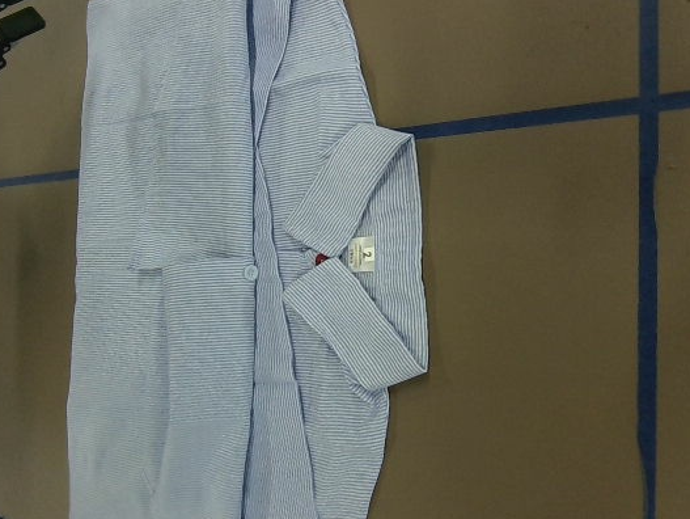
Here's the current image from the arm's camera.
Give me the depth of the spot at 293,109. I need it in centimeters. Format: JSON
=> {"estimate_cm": 48.0}
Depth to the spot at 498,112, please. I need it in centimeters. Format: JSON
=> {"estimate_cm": 39.9}
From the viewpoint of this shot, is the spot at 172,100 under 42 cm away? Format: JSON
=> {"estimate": false}
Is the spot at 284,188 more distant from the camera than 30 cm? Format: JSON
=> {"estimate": true}
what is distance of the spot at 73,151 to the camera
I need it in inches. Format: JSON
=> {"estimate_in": 25.0}
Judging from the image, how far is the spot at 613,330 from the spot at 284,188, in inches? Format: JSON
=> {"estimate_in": 10.2}
